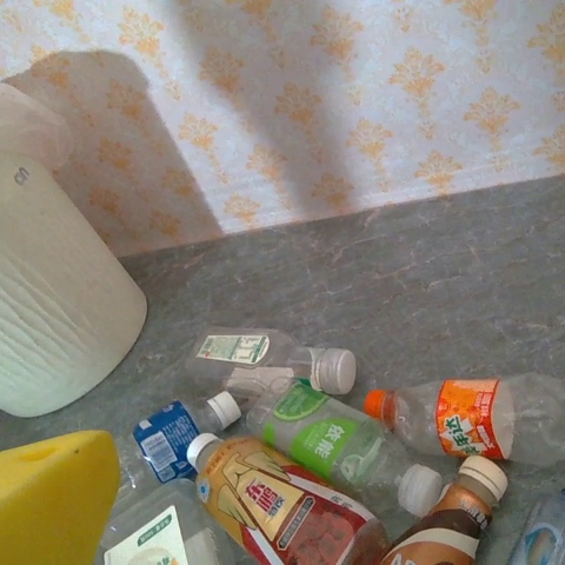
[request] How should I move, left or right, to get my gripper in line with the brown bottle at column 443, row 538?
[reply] right
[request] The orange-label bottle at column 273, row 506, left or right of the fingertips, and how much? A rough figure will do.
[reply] 5 cm to the left
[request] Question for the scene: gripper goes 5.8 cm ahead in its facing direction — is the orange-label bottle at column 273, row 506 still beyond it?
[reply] yes
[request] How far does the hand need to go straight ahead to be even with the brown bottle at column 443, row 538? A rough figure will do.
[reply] 11 cm
